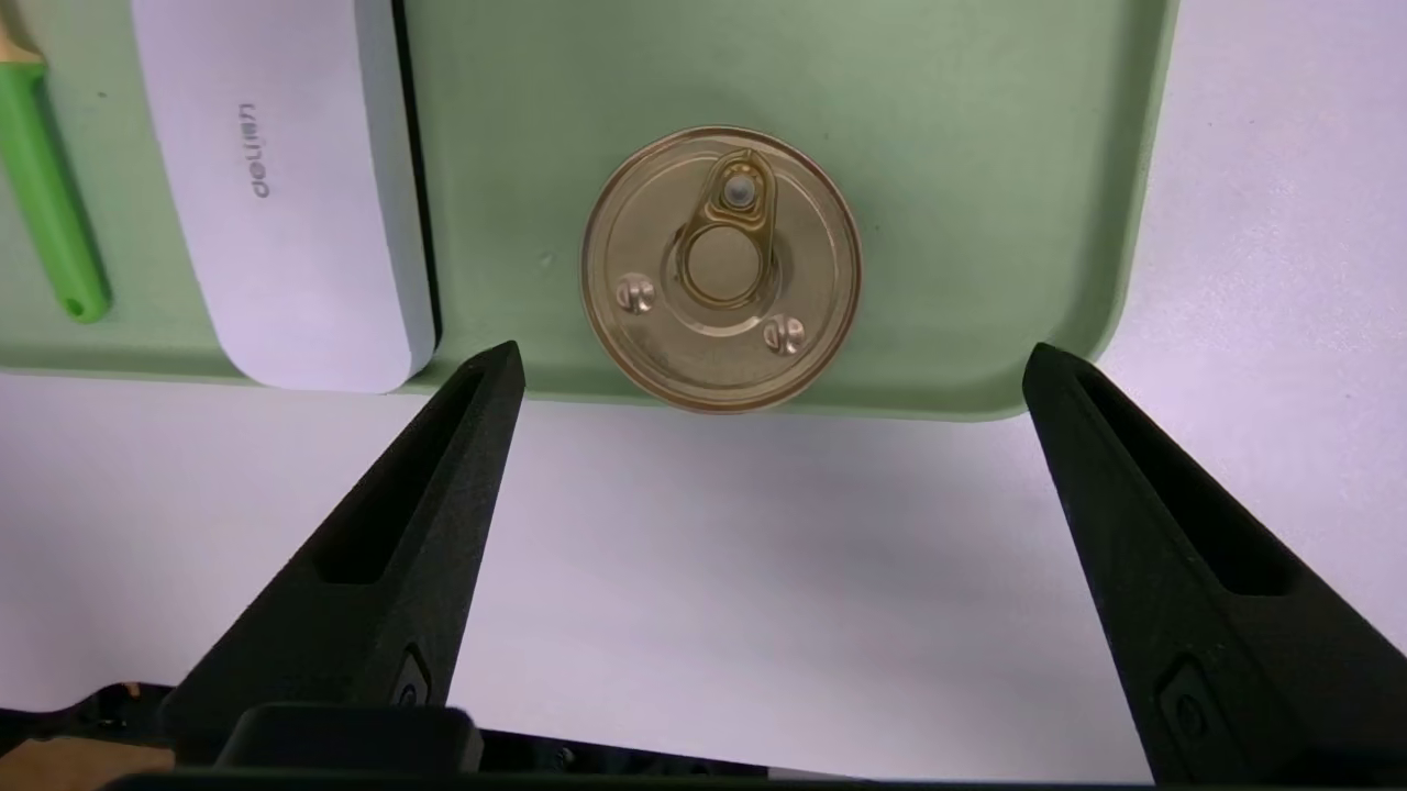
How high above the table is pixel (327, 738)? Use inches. approximately 6.4 inches
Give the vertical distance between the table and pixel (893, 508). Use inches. approximately 0.0 inches
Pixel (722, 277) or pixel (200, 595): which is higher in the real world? pixel (722, 277)
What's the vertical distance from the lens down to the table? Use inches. approximately 7.9 inches
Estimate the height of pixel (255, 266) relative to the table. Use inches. approximately 1.3 inches
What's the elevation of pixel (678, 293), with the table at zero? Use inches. approximately 1.4 inches
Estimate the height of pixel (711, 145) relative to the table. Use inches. approximately 1.4 inches
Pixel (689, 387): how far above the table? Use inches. approximately 1.6 inches
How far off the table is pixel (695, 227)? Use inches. approximately 1.4 inches
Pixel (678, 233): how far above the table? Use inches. approximately 1.4 inches
